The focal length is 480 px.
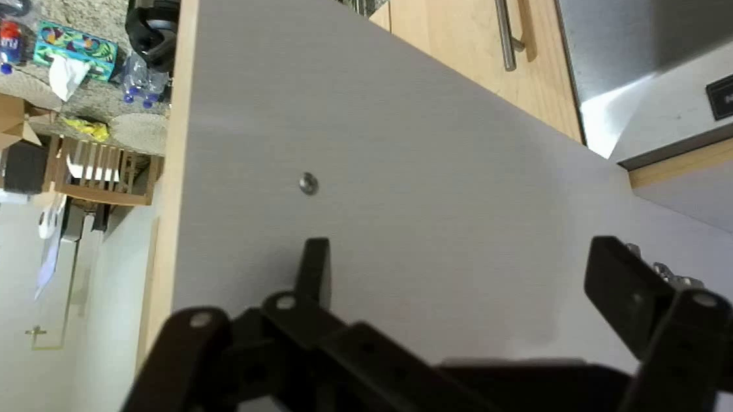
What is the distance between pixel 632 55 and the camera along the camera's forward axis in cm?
39.0

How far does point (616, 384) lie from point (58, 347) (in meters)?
5.158

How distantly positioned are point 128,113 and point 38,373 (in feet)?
11.128

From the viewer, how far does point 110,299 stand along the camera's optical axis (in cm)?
374.9

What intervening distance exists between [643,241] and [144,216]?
11.030ft

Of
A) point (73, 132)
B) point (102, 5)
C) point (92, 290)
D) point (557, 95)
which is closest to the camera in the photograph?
point (557, 95)

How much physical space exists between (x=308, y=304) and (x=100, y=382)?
4.191 metres

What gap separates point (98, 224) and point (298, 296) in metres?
4.359

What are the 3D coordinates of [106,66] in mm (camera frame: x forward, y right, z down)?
(1733, -933, -499)

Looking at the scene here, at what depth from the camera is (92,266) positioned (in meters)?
4.590

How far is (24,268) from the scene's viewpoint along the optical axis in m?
4.353

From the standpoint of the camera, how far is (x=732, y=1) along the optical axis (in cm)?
34.0

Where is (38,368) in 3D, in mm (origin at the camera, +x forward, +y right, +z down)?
(4153, -2825, 1404)

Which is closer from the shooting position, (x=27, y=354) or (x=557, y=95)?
(x=557, y=95)

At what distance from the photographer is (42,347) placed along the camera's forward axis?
4217mm

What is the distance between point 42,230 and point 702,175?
16.001 ft

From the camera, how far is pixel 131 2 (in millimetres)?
1398

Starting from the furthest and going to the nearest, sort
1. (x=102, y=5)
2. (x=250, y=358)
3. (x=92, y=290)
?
(x=92, y=290) > (x=102, y=5) > (x=250, y=358)

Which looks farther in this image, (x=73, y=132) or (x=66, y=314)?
(x=66, y=314)

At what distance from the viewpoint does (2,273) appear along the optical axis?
14.036ft

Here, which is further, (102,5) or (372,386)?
(102,5)

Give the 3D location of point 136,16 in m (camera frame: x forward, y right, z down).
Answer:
(1.317, -0.627, -0.516)

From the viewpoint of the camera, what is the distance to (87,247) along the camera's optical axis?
4623 mm
